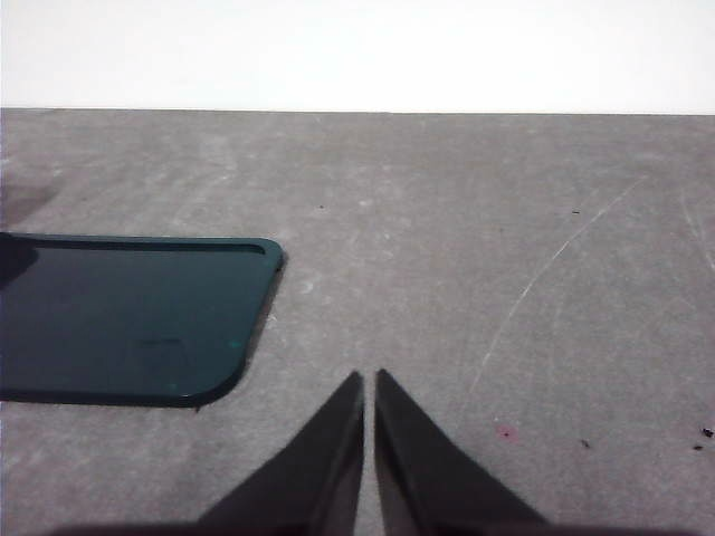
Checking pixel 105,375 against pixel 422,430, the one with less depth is pixel 422,430.
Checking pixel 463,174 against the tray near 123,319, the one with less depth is the tray near 123,319.
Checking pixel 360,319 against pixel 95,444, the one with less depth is pixel 95,444.
